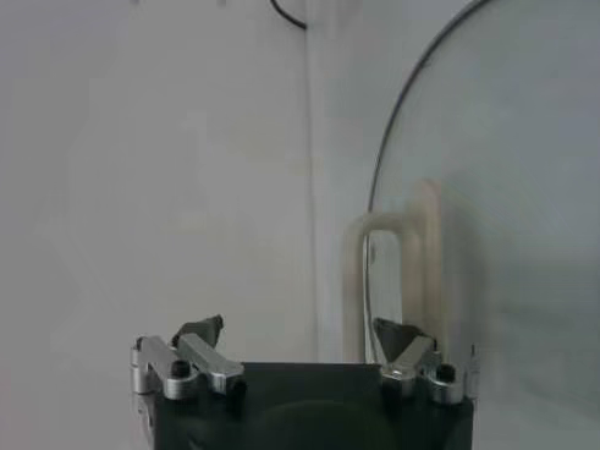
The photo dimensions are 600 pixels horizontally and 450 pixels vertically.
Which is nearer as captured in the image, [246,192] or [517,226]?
[517,226]

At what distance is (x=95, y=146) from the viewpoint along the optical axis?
507 mm

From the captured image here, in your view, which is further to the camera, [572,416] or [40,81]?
[40,81]

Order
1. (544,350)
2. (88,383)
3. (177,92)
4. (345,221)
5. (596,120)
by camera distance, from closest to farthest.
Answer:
(596,120)
(544,350)
(345,221)
(88,383)
(177,92)

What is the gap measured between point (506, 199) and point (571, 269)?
45 mm

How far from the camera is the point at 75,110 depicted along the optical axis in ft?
1.66

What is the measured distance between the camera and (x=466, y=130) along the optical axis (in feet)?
0.72

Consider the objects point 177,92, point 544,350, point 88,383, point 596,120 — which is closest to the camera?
point 596,120

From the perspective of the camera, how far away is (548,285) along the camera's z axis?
0.17 meters

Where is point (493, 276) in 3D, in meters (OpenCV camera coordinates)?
(0.096, 0.026, 0.203)

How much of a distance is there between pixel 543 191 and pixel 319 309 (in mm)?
387

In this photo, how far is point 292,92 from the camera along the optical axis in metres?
0.57

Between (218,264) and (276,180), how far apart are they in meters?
0.14

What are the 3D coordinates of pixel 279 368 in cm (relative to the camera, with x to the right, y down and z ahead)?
(-0.9, 5.9, 16.6)

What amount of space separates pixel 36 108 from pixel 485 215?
0.54m

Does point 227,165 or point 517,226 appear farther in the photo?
point 227,165

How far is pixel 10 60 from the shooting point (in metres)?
0.49

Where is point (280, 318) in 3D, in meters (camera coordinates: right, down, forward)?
(-0.027, 0.126, 0.540)

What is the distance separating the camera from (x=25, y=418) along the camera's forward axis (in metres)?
0.46

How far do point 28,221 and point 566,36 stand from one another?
0.55 metres

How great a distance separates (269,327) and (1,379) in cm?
32.7

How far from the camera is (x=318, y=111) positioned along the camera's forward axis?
19.96 inches

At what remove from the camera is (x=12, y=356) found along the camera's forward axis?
467mm
